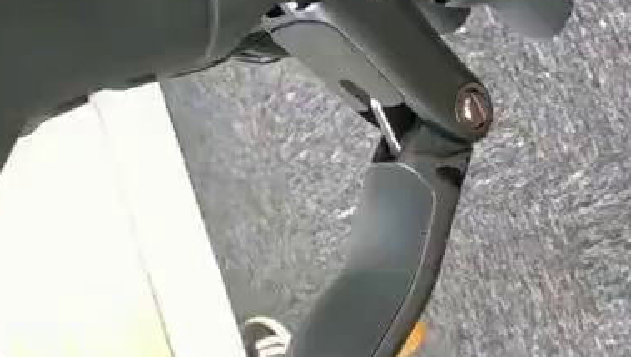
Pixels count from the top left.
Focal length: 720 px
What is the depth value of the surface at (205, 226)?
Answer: 1.506 metres.
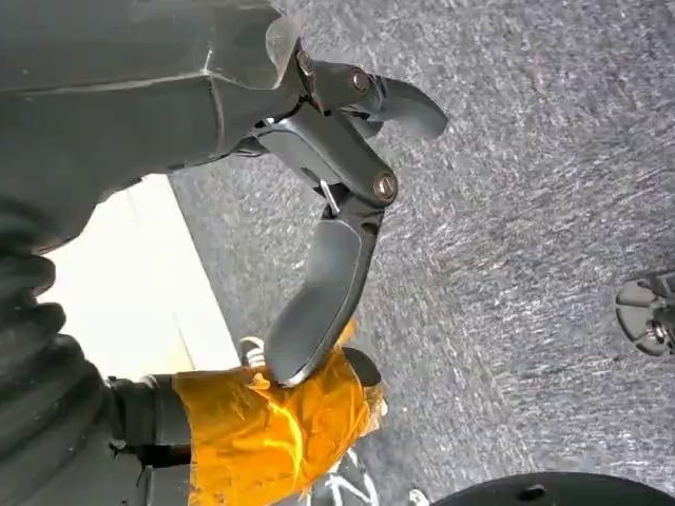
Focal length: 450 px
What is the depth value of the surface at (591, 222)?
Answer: 0.561 metres.
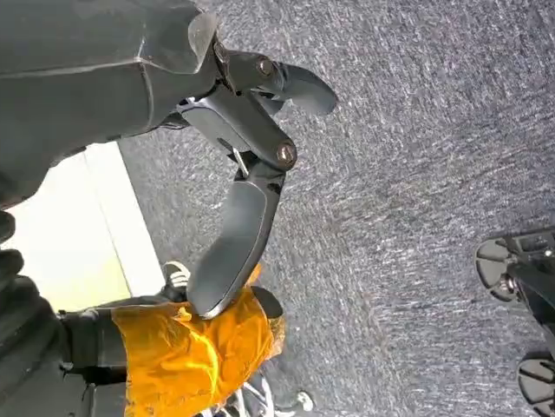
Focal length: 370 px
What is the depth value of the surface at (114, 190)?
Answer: 1.379 metres.
